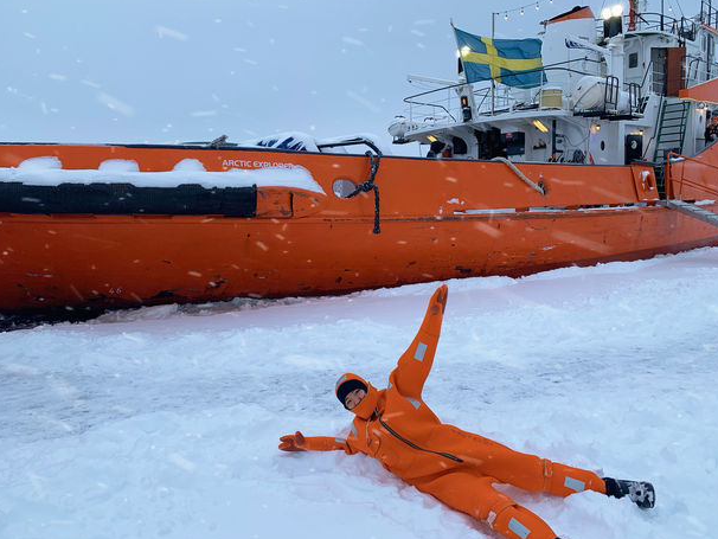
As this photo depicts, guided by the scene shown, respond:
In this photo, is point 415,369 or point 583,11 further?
point 583,11

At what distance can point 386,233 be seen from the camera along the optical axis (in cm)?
574

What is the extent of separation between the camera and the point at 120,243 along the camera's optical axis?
15.5 ft

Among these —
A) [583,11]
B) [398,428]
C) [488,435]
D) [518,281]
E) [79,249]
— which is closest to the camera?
[398,428]

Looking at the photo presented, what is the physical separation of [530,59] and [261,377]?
767 centimetres

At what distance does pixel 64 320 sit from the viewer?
199 inches

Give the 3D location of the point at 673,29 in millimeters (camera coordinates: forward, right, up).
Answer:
(10515, 5916, 4523)

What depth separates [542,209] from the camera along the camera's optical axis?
6.89 metres

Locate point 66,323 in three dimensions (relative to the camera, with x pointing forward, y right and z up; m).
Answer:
(4.85, -2.56, -0.48)

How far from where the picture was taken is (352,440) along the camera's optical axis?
8.00 ft

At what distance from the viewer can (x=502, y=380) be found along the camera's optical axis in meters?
3.41

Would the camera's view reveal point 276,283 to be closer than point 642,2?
Yes

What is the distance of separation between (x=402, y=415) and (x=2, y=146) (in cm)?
416

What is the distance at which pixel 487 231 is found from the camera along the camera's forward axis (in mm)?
6430

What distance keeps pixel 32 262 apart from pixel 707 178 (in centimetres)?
993

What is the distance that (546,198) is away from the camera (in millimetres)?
6929

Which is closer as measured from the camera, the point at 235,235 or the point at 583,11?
the point at 235,235

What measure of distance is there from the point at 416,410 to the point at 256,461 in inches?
29.6

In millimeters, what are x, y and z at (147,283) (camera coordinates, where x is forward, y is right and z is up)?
(5031, -1918, -129)

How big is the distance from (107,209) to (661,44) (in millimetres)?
10262

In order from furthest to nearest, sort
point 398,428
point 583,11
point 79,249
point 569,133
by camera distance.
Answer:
point 583,11
point 569,133
point 79,249
point 398,428

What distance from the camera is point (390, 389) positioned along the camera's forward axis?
2.30 metres

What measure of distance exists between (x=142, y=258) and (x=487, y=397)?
3224 millimetres
